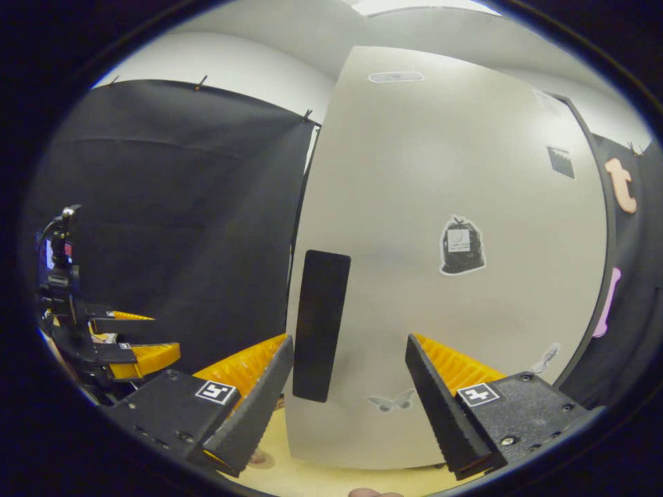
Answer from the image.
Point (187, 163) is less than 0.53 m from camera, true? no
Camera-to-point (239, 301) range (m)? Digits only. 0.728
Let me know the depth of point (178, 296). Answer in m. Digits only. 0.721
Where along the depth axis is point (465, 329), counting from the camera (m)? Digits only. 0.144
